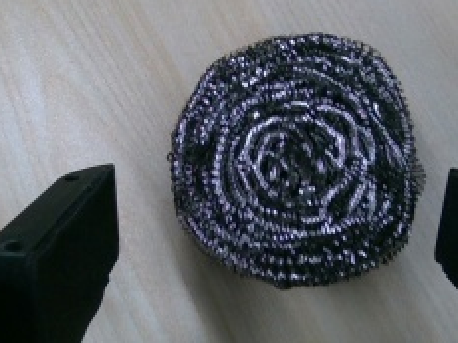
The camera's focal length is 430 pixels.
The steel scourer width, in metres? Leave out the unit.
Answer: 0.054
